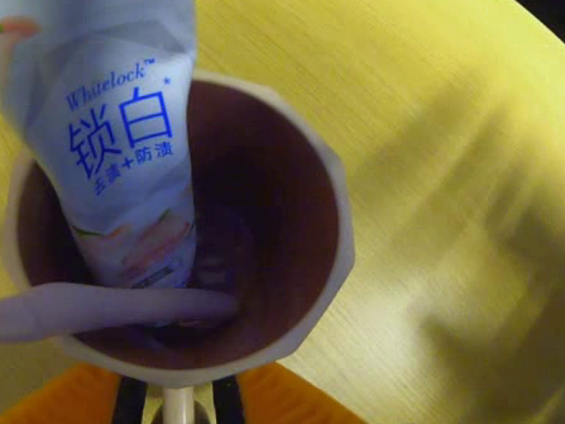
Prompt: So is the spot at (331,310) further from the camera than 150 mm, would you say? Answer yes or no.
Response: Yes.

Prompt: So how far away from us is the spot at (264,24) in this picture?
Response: ~250 mm.

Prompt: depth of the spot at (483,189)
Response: ~252 mm.

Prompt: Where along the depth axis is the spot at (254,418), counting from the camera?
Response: ~92 mm.

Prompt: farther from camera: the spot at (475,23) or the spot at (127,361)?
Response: The spot at (475,23).

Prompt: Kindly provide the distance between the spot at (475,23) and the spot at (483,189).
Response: ~215 mm.

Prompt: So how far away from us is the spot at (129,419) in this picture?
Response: ~86 mm.

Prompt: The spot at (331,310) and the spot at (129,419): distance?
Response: ~129 mm.

